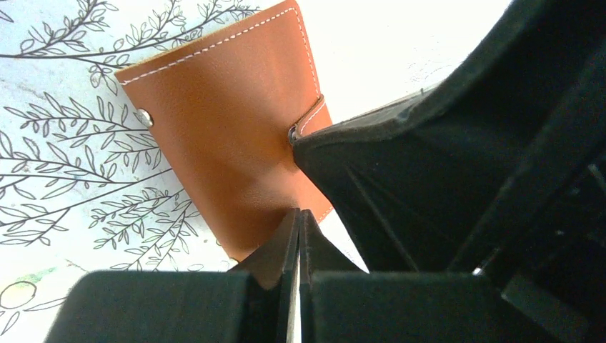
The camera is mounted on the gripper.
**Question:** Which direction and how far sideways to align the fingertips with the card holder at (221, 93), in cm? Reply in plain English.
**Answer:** Something like 2.8 cm left.

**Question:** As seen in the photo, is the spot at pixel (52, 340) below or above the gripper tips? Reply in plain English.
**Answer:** In the photo, the spot at pixel (52, 340) is below the gripper tips.

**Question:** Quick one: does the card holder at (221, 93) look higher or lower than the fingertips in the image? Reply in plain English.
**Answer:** In the image, the card holder at (221, 93) appears higher than the fingertips.

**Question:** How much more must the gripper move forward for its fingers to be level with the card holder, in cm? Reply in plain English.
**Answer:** It's 1.2 cm.

